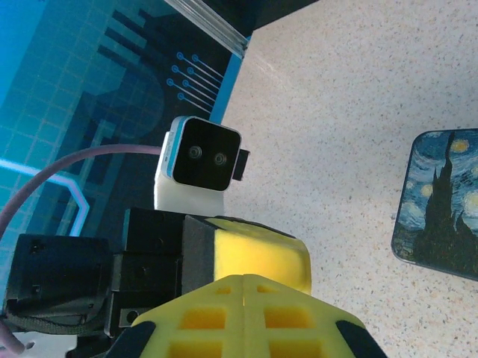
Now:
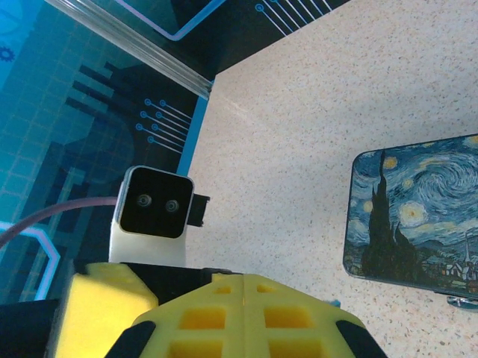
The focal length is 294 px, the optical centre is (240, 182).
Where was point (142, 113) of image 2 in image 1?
[173, 68]
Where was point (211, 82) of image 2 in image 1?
[247, 38]
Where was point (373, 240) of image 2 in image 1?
[429, 226]
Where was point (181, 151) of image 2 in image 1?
[210, 111]
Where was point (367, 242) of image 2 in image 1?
[422, 227]
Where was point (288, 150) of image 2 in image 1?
[331, 120]
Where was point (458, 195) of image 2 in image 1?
out of view
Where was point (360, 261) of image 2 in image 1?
[411, 246]
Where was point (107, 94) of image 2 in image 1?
[139, 44]
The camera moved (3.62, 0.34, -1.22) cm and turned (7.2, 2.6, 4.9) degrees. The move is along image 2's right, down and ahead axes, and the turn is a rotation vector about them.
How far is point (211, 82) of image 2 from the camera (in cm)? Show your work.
In image 1: (247, 38)
Lens distortion: small
Without the rotation = (247, 38) rotated by (-7.2, -2.6, -4.9) degrees = (223, 82)
Shift in x = 223 - 211 = 12 px
Pixels from centre = 223 - 240 = -17 px
Depth = (focal length * move right - pixels from centre * move ahead) / shift = (294 * 3.62 - (-17) * (-1.22)) / 12 = (1064.28 - 20.74) / 12 = 1043.54 / 12 = 87.0 cm
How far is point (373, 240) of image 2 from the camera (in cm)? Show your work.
In image 1: (429, 226)
Lens distortion: small
Without the rotation = (429, 226) rotated by (-7.2, -2.6, -4.9) degrees = (419, 247)
Shift in x = 419 - 373 = 46 px
Pixels from centre = 419 - 240 = 179 px
Depth = (focal length * move right - pixels from centre * move ahead) / shift = (294 * 3.62 - 179 * (-1.22)) / 46 = (1064.28 - (-218.38)) / 46 = 1282.66 / 46 = 27.9 cm
